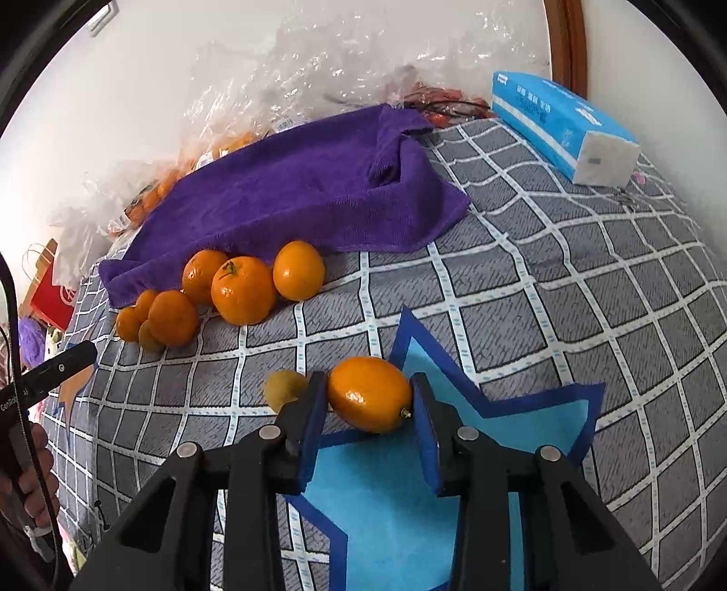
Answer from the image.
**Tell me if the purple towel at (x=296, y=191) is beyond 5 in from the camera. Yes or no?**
yes

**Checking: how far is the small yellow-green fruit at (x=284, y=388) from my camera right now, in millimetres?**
122 mm

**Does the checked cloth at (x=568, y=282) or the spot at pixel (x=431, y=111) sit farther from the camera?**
the spot at pixel (x=431, y=111)

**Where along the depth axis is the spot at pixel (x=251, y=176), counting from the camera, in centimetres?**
30.6 cm

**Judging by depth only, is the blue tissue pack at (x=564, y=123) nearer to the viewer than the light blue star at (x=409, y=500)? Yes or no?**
no

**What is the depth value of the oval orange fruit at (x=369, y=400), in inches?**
3.9 in

